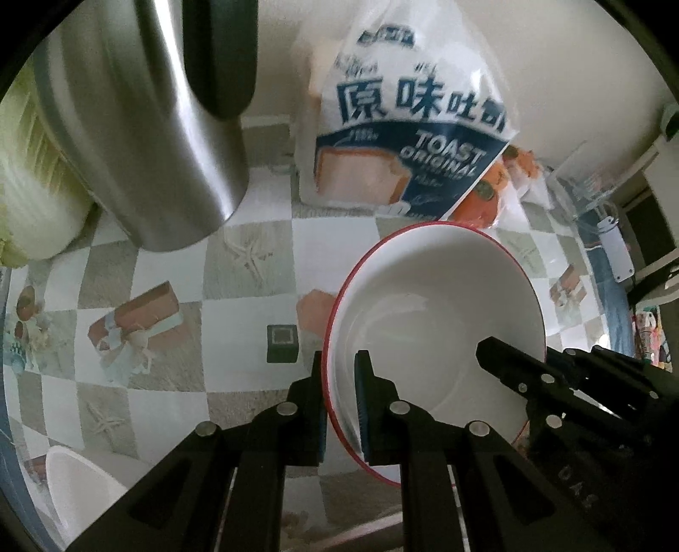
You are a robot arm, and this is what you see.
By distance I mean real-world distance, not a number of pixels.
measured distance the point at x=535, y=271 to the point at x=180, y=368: 33 cm.
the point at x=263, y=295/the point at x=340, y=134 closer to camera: The point at x=340, y=134.
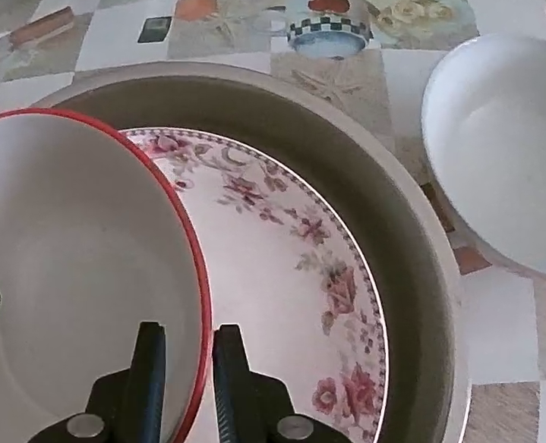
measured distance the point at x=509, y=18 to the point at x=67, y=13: 33 cm.
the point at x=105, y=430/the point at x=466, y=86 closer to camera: The point at x=105, y=430.
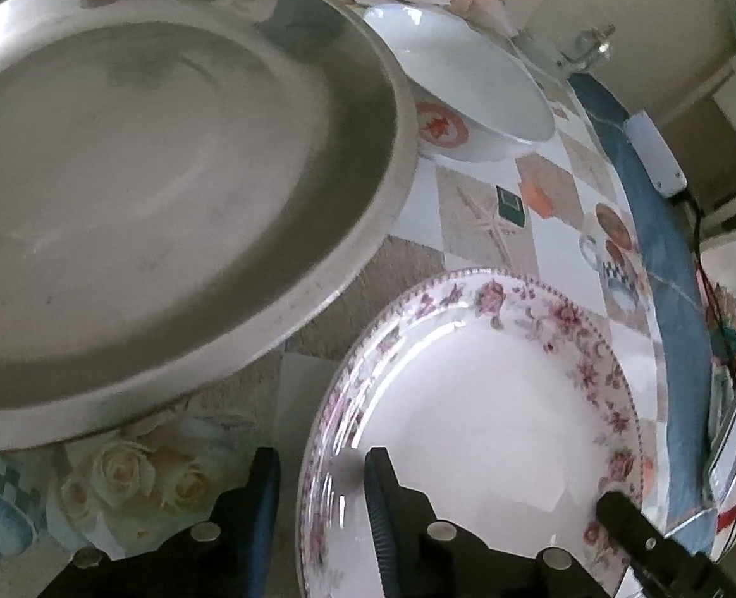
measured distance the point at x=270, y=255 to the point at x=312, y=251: 2 cm.
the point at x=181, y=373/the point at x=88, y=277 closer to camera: The point at x=181, y=373.
